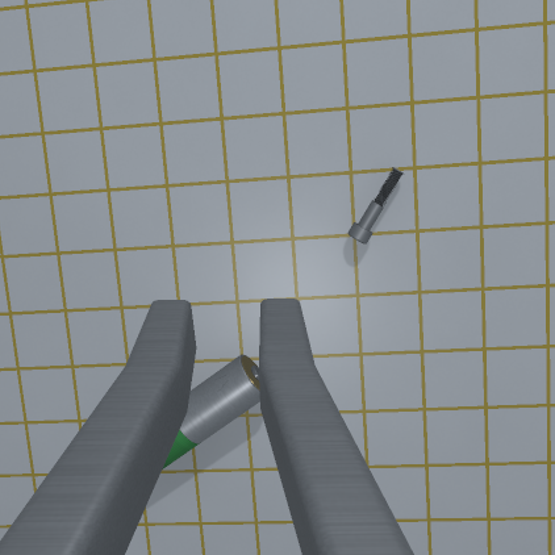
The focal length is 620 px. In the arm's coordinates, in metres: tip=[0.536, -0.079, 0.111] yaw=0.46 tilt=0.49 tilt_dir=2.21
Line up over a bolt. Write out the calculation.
Bolt: at (375, 208)
Spot straight below the gripper: (264, 271)
Offset right in the picture: about 0.032 m
Offset up in the picture: about 0.019 m
Picture right, in the arm's axes = (cos(yaw), sin(yaw)) = (cos(0.46), sin(0.46)) = (0.896, 0.444)
Picture up, in the arm's axes = (-sin(yaw), cos(yaw)) = (-0.444, 0.896)
Move = offset right * picture right + offset up * picture up = 0.032 * (0.896, 0.444) + 0.019 * (-0.444, 0.896) = (0.020, 0.031) m
New position = tip + move = (0.536, -0.079) + (0.020, 0.031) = (0.556, -0.048) m
Distance to move = sqrt(0.020^2 + 0.031^2) = 0.037 m
Lined up to begin with (within 0.02 m)? 0.037 >= 0.02, so no
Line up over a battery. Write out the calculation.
Battery: at (217, 404)
Spot straight below the gripper: (264, 271)
Offset right in the picture: about -0.012 m
Offset up in the picture: about -0.035 m
Picture right, in the arm's axes = (cos(yaw), sin(yaw)) = (cos(0.46), sin(0.46)) = (0.896, 0.444)
Picture up, in the arm's axes = (-sin(yaw), cos(yaw)) = (-0.444, 0.896)
Move = offset right * picture right + offset up * picture up = -0.012 * (0.896, 0.444) + (-0.035) * (-0.444, 0.896) = (0.005, -0.037) m
New position = tip + move = (0.536, -0.079) + (0.005, -0.037) = (0.541, -0.116) m
Distance to move = sqrt(0.005^2 + (-0.037)^2) = 0.037 m
Lined up to begin with (within 0.02 m)? 0.037 >= 0.02, so no
